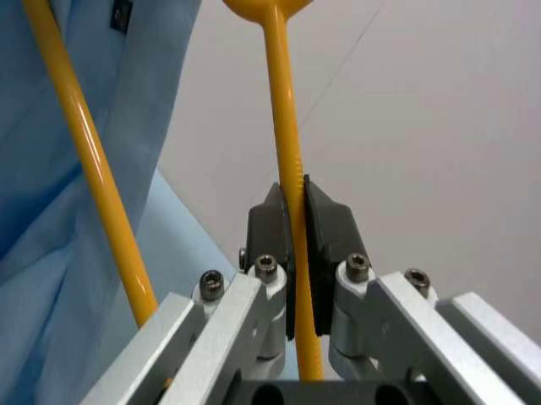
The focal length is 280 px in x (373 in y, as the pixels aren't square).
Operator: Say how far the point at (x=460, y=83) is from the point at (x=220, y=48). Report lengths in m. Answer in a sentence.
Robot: The Euclidean distance from the point at (x=460, y=83) to the point at (x=220, y=48) measures 0.539 m.
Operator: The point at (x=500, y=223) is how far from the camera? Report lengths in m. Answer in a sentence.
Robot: The point at (x=500, y=223) appears at a camera distance of 0.543 m.
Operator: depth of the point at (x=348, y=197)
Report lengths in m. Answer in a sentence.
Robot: By my estimate, the point at (x=348, y=197) is 0.595 m from the camera.
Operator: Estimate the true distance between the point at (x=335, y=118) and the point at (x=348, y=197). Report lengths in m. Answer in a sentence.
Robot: The real-world distance between the point at (x=335, y=118) and the point at (x=348, y=197) is approximately 0.137 m.
